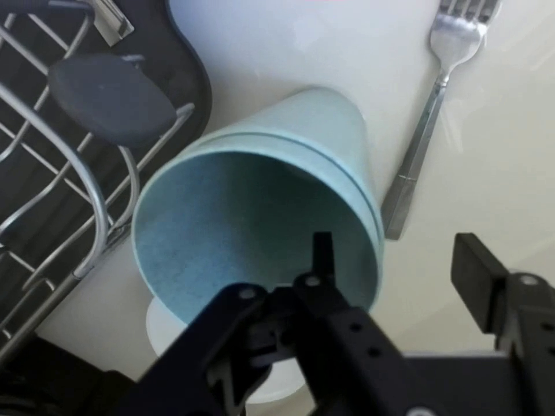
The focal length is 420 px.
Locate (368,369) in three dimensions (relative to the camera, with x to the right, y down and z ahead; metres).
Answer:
(0.018, 0.031, 0.080)

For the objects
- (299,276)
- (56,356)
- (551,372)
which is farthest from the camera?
(56,356)

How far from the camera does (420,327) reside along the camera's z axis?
12.79 inches

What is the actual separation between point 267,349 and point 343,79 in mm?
180

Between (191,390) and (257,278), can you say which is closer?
(191,390)

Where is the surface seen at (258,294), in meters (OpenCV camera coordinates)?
(-0.005, 0.024, 0.118)

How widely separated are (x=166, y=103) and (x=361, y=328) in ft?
0.444

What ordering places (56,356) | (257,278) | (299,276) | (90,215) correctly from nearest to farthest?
(299,276) < (257,278) < (90,215) < (56,356)

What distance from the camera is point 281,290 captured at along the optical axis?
13.0 centimetres

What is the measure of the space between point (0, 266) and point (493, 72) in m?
0.364

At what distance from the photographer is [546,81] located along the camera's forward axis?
22.4 cm

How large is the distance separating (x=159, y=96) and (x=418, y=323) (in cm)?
25.5

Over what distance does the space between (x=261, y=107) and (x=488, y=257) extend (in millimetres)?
174

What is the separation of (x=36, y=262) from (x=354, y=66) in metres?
0.265

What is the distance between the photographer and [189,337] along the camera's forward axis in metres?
0.102

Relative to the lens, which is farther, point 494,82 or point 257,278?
point 494,82

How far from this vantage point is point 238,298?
11.5 cm

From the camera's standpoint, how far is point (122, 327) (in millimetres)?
412

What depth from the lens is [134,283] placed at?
0.376 m

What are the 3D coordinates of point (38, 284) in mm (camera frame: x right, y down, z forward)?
(-178, 58, 337)

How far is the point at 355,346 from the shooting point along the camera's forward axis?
3.48 inches

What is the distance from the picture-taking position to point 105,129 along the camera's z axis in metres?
0.146

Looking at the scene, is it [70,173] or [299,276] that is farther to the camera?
[70,173]
